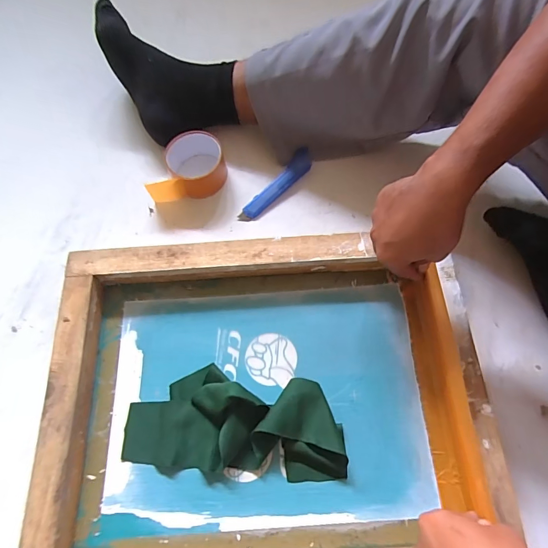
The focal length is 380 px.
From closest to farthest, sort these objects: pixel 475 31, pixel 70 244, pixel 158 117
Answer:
pixel 475 31
pixel 70 244
pixel 158 117

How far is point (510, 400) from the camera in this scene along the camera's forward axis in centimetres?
43.3

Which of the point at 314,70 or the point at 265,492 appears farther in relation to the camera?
the point at 314,70

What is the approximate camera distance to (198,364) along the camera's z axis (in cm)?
45.9

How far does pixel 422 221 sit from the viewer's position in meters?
0.37

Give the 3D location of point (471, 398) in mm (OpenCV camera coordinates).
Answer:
(210, 132, 402)

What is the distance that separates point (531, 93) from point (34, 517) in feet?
1.92

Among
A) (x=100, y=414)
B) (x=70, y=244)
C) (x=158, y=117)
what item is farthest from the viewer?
(x=158, y=117)

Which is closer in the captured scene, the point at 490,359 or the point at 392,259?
the point at 392,259

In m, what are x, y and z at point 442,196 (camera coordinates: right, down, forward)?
(0.156, -0.072, 0.350)

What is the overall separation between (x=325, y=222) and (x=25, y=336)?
1.383 feet

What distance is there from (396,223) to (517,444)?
0.911 ft

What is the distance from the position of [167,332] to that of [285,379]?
6.28 inches

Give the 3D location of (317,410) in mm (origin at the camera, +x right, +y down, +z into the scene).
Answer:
(49, 151, 418)

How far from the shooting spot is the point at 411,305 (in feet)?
1.56

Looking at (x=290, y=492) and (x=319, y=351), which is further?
(x=319, y=351)

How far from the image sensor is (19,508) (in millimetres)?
403

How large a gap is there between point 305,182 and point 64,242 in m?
0.35

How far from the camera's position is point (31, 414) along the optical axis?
1.453 ft

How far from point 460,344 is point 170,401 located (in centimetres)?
33.8

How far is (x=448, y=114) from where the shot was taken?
1.666 feet

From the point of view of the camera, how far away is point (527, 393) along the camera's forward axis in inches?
17.16

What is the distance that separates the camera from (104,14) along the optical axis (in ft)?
1.78
